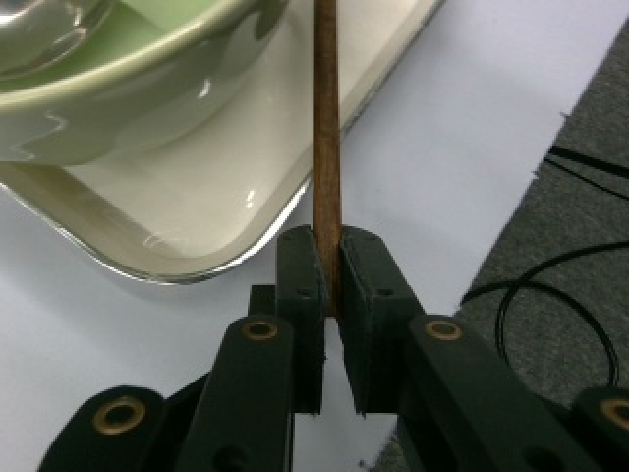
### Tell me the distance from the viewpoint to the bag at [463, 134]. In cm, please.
Not in frame.

### distance camera the pale green bowl at [71, 109]
In cm, please.
6.1 cm.

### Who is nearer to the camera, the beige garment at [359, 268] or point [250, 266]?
Beige garment not found.

